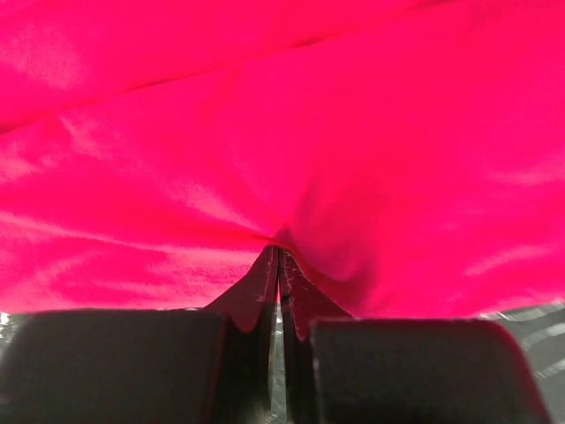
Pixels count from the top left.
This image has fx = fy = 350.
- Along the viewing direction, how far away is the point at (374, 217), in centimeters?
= 12.5
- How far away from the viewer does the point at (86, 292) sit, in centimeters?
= 16.3
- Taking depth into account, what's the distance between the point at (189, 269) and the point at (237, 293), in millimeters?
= 63
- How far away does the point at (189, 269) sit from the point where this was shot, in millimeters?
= 151
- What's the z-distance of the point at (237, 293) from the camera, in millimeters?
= 95
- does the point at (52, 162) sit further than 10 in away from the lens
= No
